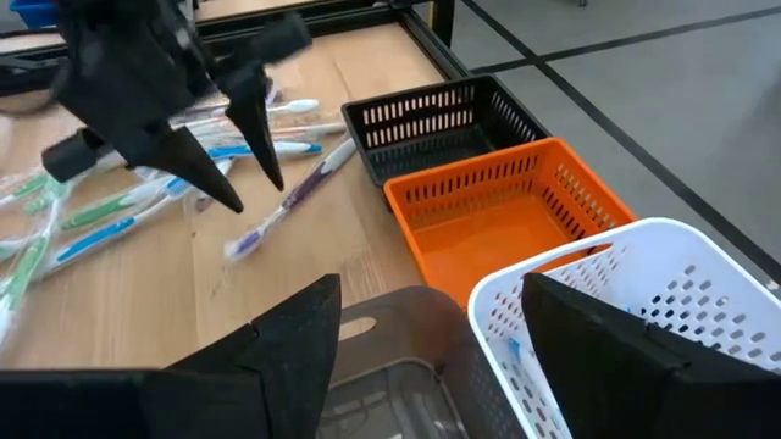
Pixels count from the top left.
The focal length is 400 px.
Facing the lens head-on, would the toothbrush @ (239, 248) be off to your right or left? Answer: Right.
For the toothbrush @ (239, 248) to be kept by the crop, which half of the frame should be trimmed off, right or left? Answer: Right.
